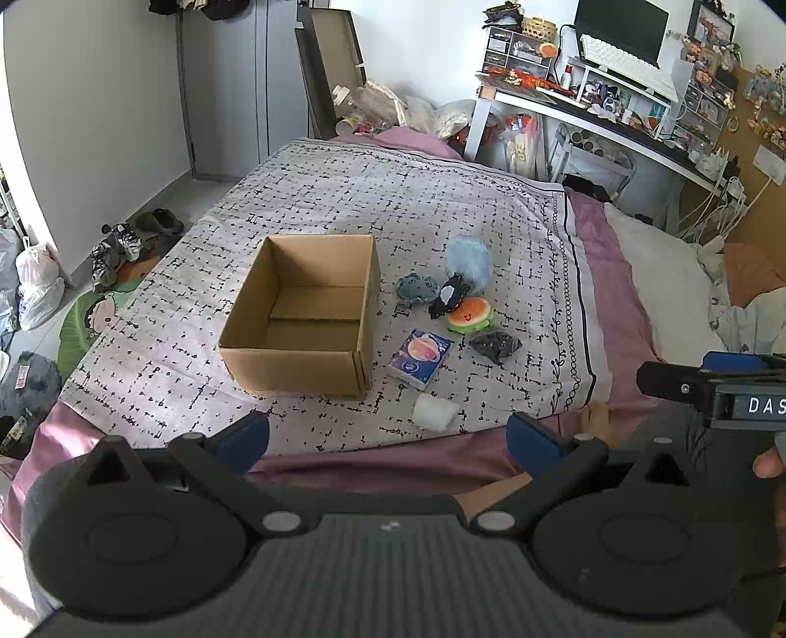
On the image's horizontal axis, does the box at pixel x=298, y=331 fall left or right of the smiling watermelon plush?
left
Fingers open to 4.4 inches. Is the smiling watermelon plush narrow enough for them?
Yes
